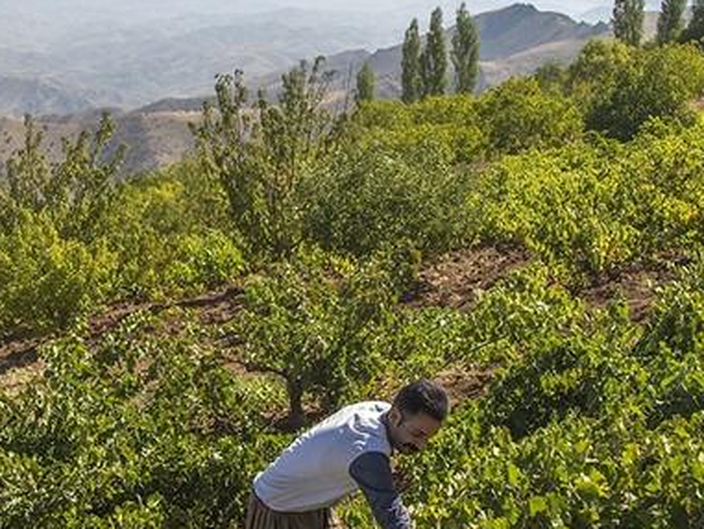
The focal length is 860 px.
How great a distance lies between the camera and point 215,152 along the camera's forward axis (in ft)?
48.7

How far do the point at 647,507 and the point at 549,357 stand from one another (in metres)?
2.34

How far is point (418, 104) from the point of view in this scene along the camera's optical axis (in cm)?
4021

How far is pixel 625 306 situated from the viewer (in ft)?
25.1

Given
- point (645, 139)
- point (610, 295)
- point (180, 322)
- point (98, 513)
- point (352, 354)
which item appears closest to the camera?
point (98, 513)

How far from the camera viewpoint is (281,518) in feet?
14.8

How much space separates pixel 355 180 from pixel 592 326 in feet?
20.3

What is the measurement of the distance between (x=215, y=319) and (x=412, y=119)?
23.3 metres

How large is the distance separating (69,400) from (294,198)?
8.16 m

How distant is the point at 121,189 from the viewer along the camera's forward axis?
55.1ft

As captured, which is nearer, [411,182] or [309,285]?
[309,285]

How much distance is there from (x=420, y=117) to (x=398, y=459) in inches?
1164

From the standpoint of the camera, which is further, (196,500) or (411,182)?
(411,182)

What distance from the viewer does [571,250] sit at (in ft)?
36.8

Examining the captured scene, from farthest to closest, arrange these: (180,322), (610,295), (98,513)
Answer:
(180,322), (610,295), (98,513)

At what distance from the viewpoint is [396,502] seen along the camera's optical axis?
13.1 ft

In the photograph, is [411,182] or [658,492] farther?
[411,182]

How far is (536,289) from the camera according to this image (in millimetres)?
8553

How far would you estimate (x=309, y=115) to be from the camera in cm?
1525

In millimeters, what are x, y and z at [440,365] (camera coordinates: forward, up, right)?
(8485, -993, 857)

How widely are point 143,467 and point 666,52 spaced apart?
28746mm

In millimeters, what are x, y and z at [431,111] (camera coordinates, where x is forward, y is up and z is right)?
(35643, 6136, 3152)

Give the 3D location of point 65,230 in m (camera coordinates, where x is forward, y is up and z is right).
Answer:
(15.77, 0.63, -5.34)
